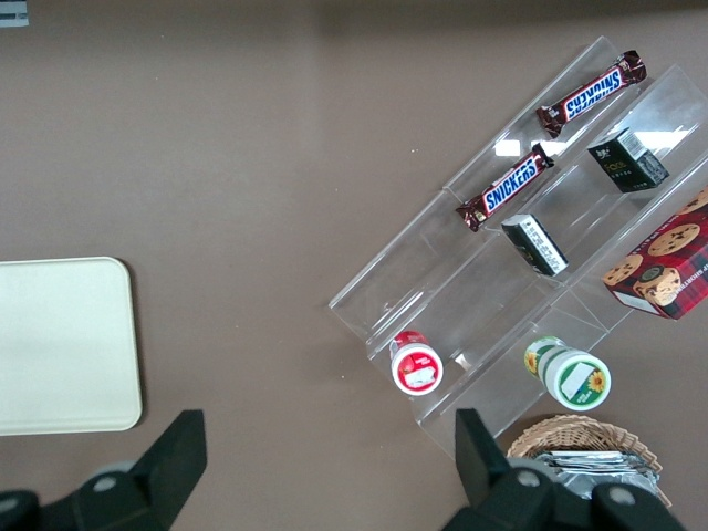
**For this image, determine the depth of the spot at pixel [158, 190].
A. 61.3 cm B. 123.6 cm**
A

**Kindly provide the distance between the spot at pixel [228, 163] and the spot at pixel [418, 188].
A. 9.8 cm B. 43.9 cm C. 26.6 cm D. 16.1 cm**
C

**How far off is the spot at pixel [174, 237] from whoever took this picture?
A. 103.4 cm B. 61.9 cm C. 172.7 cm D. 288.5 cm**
B

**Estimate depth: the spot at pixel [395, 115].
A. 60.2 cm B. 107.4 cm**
A

